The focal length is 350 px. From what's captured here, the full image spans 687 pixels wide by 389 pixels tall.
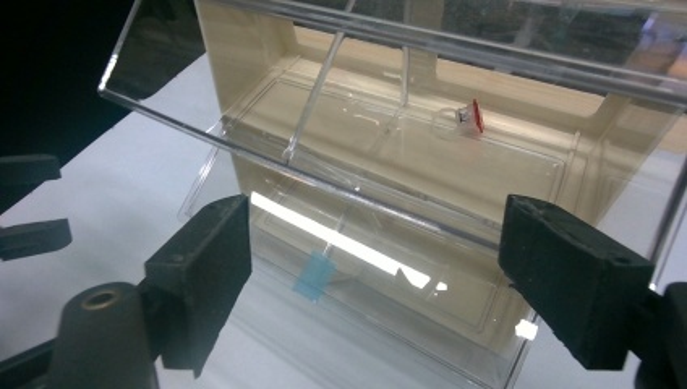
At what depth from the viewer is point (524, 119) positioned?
0.244 meters

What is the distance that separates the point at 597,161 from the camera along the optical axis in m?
0.214

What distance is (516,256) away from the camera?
0.296 feet

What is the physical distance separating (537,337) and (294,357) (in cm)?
19.9

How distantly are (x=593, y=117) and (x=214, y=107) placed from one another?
0.271 m

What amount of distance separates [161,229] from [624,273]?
0.412 meters

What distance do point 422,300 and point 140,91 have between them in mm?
264

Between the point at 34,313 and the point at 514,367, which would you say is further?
the point at 34,313

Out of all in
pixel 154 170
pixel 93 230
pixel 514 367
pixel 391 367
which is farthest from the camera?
pixel 154 170

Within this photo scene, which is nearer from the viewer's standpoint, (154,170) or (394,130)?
(394,130)

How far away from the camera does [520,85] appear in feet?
0.786

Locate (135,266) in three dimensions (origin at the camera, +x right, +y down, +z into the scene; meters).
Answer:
(-0.216, 0.076, 0.364)

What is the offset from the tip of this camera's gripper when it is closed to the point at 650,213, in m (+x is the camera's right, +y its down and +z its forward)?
(0.091, 0.000, 0.001)

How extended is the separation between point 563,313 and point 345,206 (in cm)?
29.9

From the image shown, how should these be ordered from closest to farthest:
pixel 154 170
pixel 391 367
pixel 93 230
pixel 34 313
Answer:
pixel 391 367 → pixel 34 313 → pixel 93 230 → pixel 154 170

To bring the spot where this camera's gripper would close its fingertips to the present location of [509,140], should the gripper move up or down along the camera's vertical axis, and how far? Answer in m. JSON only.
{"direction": "up", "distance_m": 0.042}

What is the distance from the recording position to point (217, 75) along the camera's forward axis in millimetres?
269

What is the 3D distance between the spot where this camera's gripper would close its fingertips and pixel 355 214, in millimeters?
252

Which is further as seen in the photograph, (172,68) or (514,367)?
(172,68)

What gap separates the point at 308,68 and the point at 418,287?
0.712ft

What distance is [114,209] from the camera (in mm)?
412

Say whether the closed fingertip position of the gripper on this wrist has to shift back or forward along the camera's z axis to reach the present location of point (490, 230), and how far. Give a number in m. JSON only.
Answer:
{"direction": "forward", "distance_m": 0.087}

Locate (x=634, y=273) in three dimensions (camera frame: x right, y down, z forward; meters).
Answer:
(0.053, 0.014, 0.064)

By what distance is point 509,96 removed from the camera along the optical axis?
245mm

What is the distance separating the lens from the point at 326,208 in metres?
0.373

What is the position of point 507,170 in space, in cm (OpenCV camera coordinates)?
(10.4, -1.4, 22.1)

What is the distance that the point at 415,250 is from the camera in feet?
1.099
